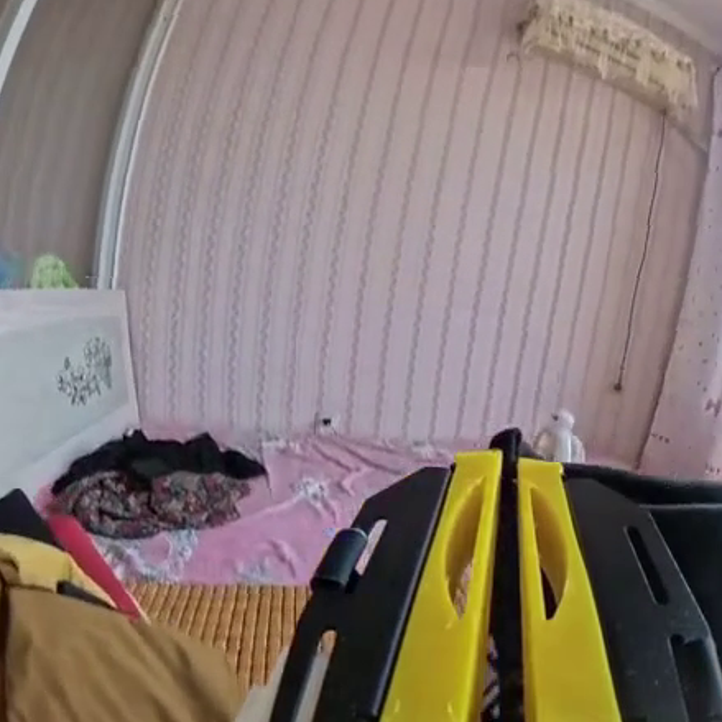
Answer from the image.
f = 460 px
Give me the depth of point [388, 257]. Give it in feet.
6.4
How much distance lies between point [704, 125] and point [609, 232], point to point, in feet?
2.9
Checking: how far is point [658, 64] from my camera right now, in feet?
5.6
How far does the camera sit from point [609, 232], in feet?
6.5
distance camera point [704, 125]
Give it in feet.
6.1
